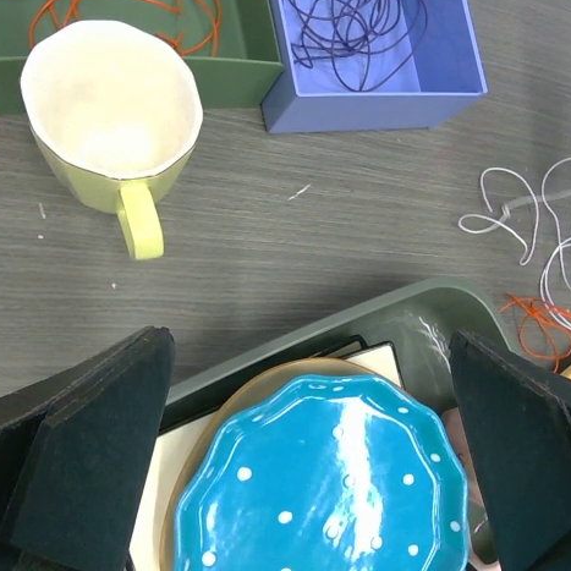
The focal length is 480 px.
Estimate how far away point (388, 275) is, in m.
0.41
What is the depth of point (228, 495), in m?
0.28
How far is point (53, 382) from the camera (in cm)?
9.7
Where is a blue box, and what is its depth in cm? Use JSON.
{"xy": [440, 81], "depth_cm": 42.3}
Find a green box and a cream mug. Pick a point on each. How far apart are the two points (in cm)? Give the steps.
Green box: at (235, 78), depth ≈ 33.3 cm
Cream mug: at (109, 94), depth ≈ 24.9 cm
Gap across the image ≈ 6.7 cm
Depth gap = 33.3 − 24.9 = 8.4 cm
Total distance = √(gap across the image² + depth gap²) = √(6.7² + 8.4²) = 10.7 cm
